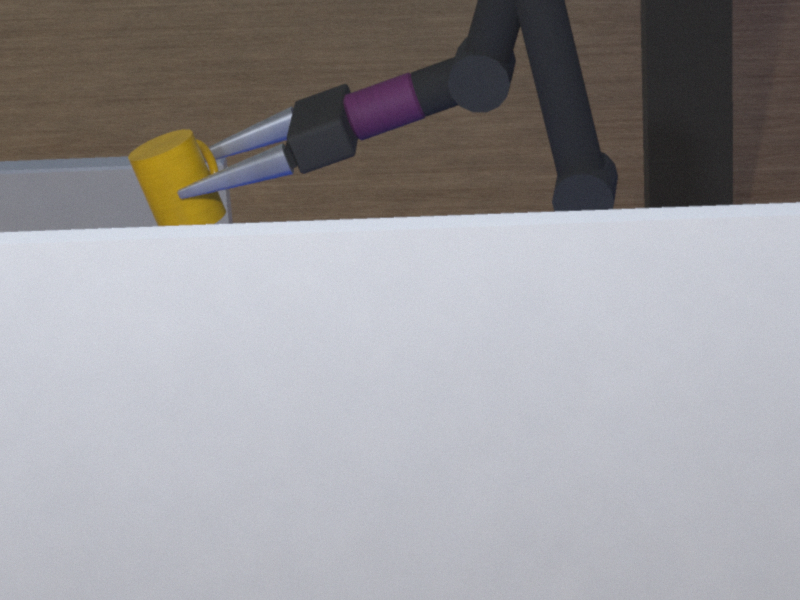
**Question:** So how far away from us is the spot at pixel (681, 516) in this picture?
**Answer:** Its depth is about 1.87 m.

**Question:** Depth to the spot at pixel (605, 195), please.
**Answer:** Its depth is about 2.70 m.

**Question:** Which is farther out, the spot at pixel (458, 118) or the spot at pixel (457, 62)?
**Answer:** Farther: the spot at pixel (458, 118)

**Question:** What depth would a depth sensor at the camera report for the mug seen at (173, 173)?
**Answer:** 2.74 m or so.

**Question:** Judging from the image, how far is the spot at pixel (605, 195) from the mug seen at (173, 173)?
**Answer:** Straight line: 0.45 m.

**Question:** What's the range from the camera to the spot at pixel (34, 498)?
**Answer:** Close to 1.88 m.

